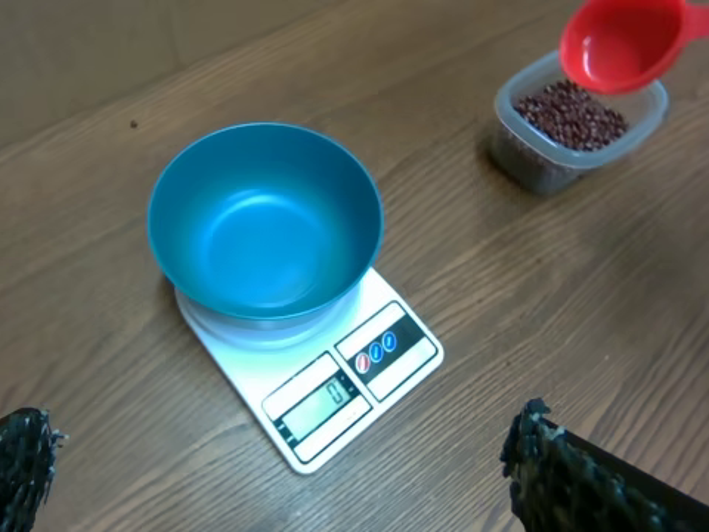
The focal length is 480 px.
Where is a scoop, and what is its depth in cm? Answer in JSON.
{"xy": [627, 36], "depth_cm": 29.4}
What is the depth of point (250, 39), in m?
0.588
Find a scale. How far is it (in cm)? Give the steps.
Position in the image: (321, 368)
Edges: (237, 388), (379, 275)
Apparent span = √((379 - 237)² + (388 - 275)²) = 181 px
True span ≈ 14.9 cm
Distance from the camera = focal length · true span / apparent span = 480 · 14.9 / 181 = 39.5 cm
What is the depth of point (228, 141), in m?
0.379
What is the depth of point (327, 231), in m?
0.401
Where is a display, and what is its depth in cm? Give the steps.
Position in the image: (324, 401)
Edges: (290, 429), (343, 386)
Apparent span = √((343 - 290)² + (429 - 386)²) = 68 px
True span ≈ 5.1 cm
Distance from the camera = focal length · true span / apparent span = 480 · 5.1 / 68 = 36.0 cm
